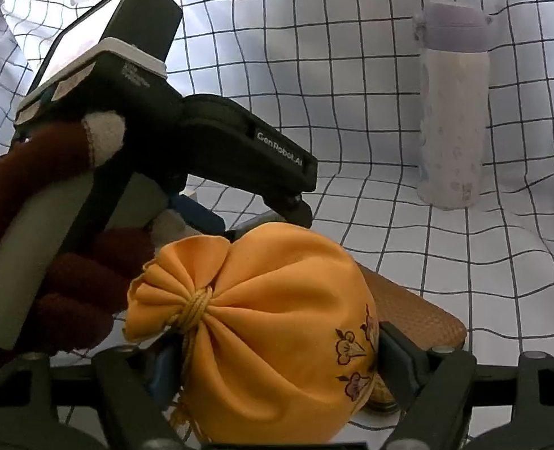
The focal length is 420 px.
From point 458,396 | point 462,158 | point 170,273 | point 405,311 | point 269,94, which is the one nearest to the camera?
point 458,396

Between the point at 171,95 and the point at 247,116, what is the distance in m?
0.036

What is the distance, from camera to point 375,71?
40.9 centimetres

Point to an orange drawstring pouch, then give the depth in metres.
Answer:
(270, 339), 0.103 metres

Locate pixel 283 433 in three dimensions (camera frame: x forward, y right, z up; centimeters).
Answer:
(9.8, 0.1, -5.3)

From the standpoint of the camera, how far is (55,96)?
0.519 ft

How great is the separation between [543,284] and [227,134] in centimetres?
22.5

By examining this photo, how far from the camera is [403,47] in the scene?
0.388 m

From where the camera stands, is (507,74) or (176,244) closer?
(176,244)

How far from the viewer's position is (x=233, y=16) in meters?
0.423

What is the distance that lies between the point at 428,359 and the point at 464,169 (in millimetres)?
298

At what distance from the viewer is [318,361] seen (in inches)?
4.05

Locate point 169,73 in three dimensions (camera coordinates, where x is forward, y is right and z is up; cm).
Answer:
(46.7, -12.8, 17.9)

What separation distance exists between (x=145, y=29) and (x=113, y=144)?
0.189 feet

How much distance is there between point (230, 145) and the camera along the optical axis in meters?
0.188

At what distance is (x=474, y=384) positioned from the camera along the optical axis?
3.06 inches

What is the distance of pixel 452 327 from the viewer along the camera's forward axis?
218mm

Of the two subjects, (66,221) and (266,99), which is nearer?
(66,221)
